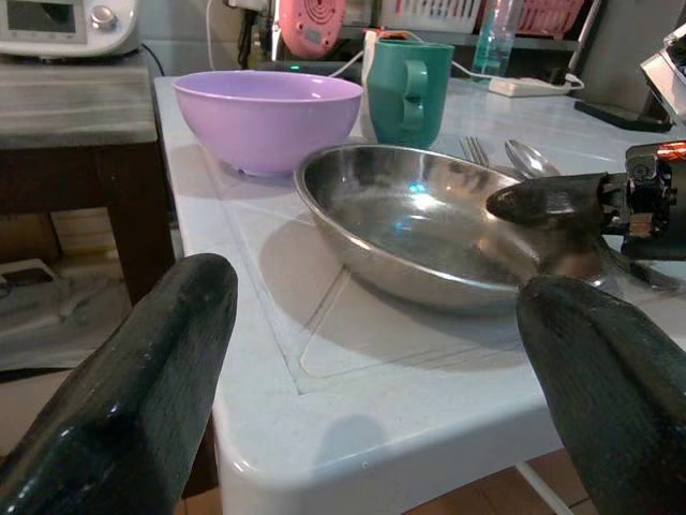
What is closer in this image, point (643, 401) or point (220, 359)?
point (643, 401)

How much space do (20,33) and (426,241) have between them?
2.511 ft

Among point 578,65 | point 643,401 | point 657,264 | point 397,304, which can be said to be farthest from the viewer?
point 578,65

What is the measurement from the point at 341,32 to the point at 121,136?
50.4 cm

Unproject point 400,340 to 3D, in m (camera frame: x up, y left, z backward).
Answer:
(-0.035, -0.021, -0.182)

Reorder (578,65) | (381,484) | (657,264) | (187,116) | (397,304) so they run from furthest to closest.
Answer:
(578,65)
(187,116)
(657,264)
(397,304)
(381,484)

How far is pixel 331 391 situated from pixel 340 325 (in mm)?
37

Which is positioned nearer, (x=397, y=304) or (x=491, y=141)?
(x=397, y=304)

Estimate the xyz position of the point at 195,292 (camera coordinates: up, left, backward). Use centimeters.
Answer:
(-0.6, 2.7, -7.8)

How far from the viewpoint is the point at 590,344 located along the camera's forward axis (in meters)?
0.073

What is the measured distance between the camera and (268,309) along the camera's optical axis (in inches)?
7.64

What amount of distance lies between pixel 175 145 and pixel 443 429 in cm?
35.5

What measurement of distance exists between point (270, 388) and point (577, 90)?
93.1 centimetres

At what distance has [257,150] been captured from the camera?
11.88 inches

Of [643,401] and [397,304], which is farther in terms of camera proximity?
[397,304]

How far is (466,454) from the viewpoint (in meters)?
0.150

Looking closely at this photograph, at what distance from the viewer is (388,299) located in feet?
0.677

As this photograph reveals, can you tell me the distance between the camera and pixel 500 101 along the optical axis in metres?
0.728

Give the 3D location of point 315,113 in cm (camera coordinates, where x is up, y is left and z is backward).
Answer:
(9.4, 2.2, -28.4)

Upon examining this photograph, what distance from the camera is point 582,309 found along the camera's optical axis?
0.257 ft

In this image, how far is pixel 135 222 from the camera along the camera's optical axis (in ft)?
1.676

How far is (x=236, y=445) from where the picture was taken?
13.5 centimetres

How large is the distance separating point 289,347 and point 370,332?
0.114 feet
